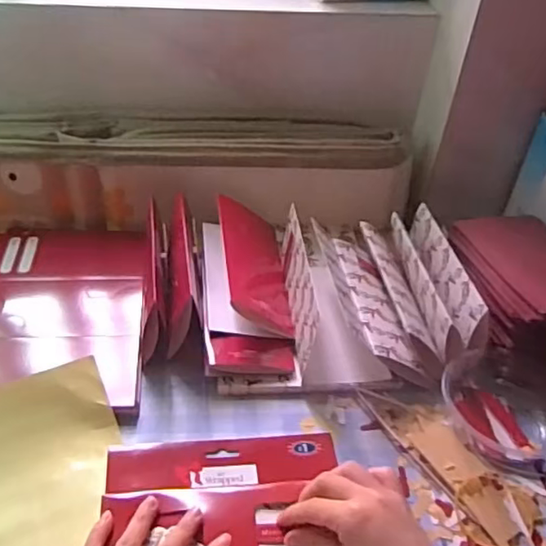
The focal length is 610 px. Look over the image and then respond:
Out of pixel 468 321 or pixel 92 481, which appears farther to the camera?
pixel 468 321

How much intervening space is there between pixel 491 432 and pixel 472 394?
40 millimetres

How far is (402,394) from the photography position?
1.904 feet

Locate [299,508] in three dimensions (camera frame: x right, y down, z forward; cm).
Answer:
(1.9, 17.1, 43.0)

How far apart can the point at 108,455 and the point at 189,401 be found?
91 millimetres

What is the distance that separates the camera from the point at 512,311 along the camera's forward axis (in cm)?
56.4

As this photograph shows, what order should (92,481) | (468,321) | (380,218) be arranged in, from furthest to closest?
(380,218) → (468,321) → (92,481)

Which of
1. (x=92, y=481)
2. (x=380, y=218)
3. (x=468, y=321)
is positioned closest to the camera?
(x=92, y=481)

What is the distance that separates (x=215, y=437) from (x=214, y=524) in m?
0.092

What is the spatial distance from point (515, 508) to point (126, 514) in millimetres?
308

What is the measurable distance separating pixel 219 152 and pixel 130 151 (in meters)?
0.100

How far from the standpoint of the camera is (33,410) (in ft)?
1.650

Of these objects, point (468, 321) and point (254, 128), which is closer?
point (468, 321)

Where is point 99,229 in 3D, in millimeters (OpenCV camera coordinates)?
(-217, -52, 754)

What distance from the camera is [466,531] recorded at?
46.7cm

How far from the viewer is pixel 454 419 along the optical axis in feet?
1.791

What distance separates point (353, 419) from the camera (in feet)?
1.800

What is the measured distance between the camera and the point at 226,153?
70.1 cm

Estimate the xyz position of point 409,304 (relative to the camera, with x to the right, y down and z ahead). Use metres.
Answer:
(0.129, 0.032, 0.588)

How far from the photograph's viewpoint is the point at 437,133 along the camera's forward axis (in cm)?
74.2

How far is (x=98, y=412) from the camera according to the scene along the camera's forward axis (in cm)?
51.5

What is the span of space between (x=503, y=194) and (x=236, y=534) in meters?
0.543
